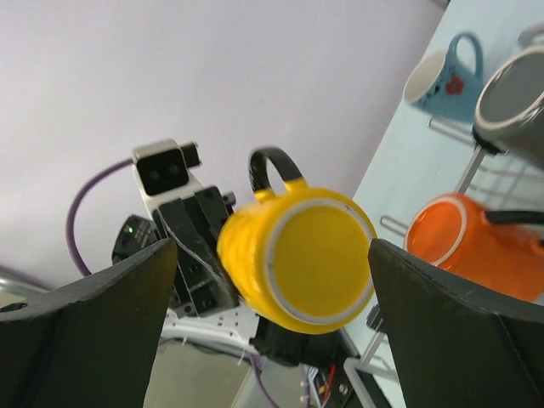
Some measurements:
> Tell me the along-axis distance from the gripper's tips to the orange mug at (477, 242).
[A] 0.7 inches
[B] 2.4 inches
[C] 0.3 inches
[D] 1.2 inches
B
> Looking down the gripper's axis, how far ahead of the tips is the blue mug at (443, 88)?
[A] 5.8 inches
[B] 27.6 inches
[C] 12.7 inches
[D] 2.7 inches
C
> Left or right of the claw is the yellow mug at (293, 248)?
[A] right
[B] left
A
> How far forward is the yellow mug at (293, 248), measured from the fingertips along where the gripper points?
0.5 inches
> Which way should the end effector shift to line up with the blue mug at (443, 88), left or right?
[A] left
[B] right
B
